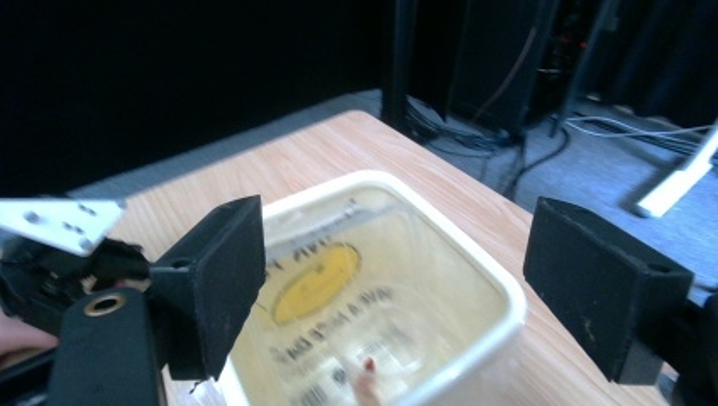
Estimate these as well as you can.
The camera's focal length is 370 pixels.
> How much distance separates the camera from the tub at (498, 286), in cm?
20.4
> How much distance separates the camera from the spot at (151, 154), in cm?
132.5
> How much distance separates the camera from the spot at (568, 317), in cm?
8.5
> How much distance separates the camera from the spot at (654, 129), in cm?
169.6
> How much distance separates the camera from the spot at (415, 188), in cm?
49.3
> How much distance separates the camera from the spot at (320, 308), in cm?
33.6
